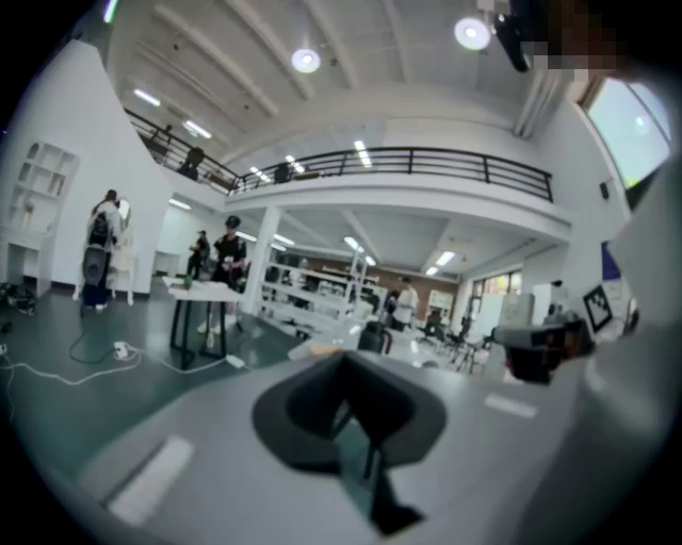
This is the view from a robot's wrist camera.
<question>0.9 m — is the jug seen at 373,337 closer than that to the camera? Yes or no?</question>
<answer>yes</answer>
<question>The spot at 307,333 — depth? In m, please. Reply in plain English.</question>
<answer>It's 2.6 m away.</answer>
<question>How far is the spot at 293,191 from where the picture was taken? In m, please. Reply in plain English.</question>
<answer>It's roughly 2.7 m from the lens.</answer>
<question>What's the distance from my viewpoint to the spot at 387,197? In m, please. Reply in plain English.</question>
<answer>2.1 m or so.</answer>
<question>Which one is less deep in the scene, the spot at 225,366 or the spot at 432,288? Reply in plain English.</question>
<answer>That's the spot at 225,366.</answer>
